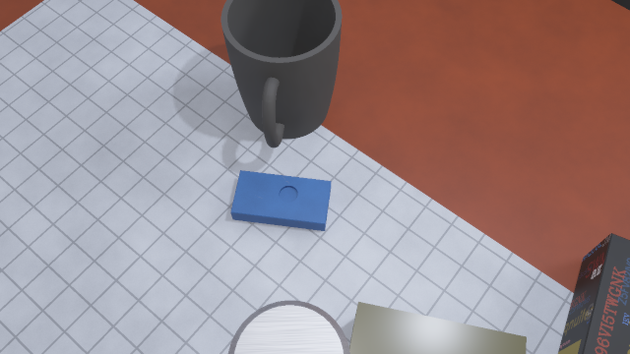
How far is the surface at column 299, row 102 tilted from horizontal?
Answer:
~86 degrees.
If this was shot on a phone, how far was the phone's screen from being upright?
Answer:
~61 degrees.
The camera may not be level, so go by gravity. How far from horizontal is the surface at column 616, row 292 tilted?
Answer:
~0 degrees.
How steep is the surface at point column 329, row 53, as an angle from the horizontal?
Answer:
~89 degrees.
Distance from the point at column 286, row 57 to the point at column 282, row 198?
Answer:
~11.9 centimetres.
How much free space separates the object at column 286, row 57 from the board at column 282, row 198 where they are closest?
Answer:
~2.2 centimetres.
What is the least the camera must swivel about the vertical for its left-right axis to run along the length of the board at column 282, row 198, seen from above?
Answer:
~8 degrees.
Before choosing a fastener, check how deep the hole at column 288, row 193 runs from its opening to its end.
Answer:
~0.3 centimetres.
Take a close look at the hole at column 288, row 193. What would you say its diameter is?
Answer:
~1.5 centimetres.
